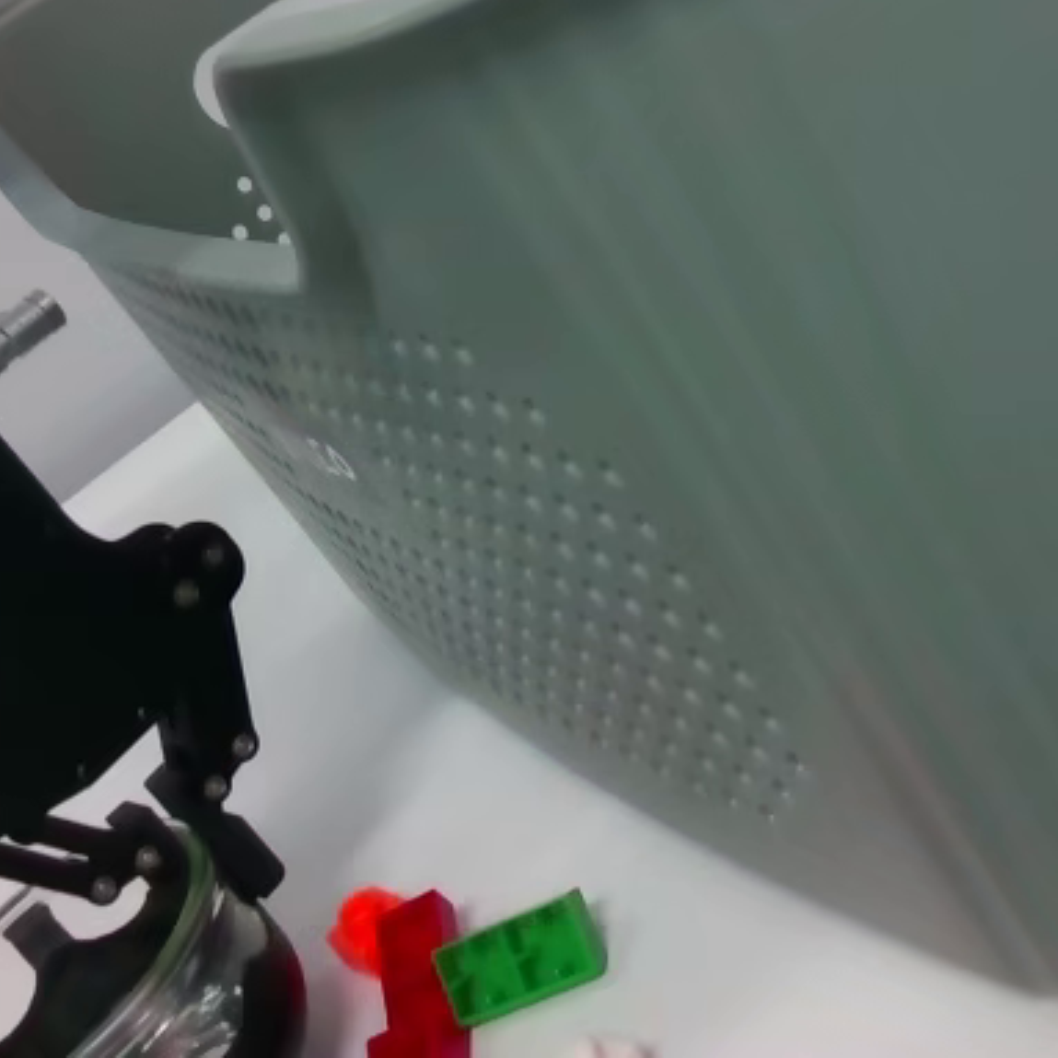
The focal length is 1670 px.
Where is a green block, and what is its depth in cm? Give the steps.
Location: (517, 962)
Edges: (448, 993), (595, 930)
Apparent size = √((595 - 448)² + (993 - 930)²) = 160 px
Physical size ≈ 3.4 cm
Distance = focal length · physical size / apparent size = 1670 · 3.4 / 160 = 35.5 cm
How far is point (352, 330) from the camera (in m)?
0.265
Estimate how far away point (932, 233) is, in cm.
19.5
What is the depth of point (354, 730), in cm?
46.2
